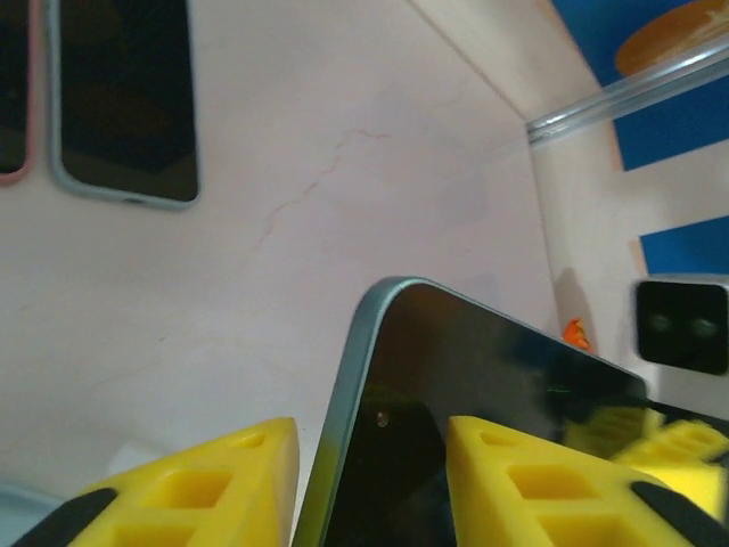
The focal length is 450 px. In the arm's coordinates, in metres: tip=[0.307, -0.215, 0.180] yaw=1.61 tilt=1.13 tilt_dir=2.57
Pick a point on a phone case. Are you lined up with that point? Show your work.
Phone case: pixel (70, 182)
Going straight down, the gripper lands at: (372, 439)
Error right in the image ≈ -0.034 m
Error up in the image ≈ 0.115 m
Image right, in the arm's axes = (cos(yaw), sin(yaw)) = (cos(1.61), sin(1.61)) = (-0.039, 0.999)
Image up, in the arm's axes = (-sin(yaw), cos(yaw)) = (-0.999, -0.039)
Move = error right × image right + error up × image up = -0.034 × (-0.039, 0.999) + 0.115 × (-0.999, -0.039) = (-0.114, -0.038) m
Goal = tip + move = (0.307, -0.215) + (-0.114, -0.038) = (0.193, -0.253) m
Distance to move = √((-0.114)² + (-0.038)²) = 0.120 m
Lined up (within 0.02 m)? 0.120 ≥ 0.02, so no
